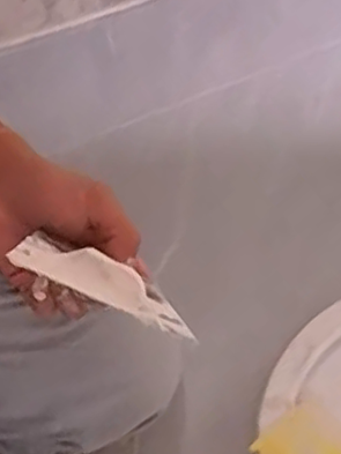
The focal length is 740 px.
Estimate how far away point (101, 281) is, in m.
0.40
